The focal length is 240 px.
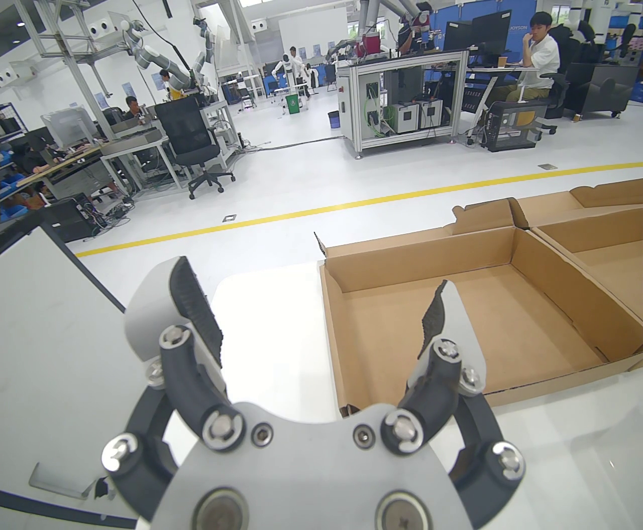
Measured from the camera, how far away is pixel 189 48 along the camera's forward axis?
150.06 inches

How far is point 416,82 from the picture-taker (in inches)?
114.05

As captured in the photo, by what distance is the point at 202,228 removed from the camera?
228.9 centimetres

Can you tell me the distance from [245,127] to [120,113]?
2.264m

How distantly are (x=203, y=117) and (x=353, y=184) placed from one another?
2.105 meters

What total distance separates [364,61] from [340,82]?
343 millimetres

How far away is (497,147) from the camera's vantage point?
8.104 ft

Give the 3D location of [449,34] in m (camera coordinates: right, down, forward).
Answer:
(1.610, -2.759, 2.599)

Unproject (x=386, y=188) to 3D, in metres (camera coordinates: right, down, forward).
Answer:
(0.680, -0.747, 2.235)

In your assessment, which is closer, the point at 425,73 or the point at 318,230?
the point at 318,230

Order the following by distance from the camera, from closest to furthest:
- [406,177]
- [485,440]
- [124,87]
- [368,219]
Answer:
[485,440], [368,219], [406,177], [124,87]

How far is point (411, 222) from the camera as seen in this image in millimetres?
1778

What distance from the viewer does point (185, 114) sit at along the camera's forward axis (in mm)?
2756

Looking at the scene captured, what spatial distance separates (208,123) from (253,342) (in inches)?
140.33

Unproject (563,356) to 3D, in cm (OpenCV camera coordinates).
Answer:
(29.6, 10.4, 26.2)

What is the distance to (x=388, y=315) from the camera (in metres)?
0.356

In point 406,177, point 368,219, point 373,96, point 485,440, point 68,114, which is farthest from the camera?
point 68,114

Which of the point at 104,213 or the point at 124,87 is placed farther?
the point at 124,87

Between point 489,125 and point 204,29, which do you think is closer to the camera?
point 489,125

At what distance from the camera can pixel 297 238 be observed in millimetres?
1875

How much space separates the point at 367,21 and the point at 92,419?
12.581ft

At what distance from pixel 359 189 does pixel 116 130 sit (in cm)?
423.1

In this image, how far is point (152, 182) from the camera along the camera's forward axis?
3.651m
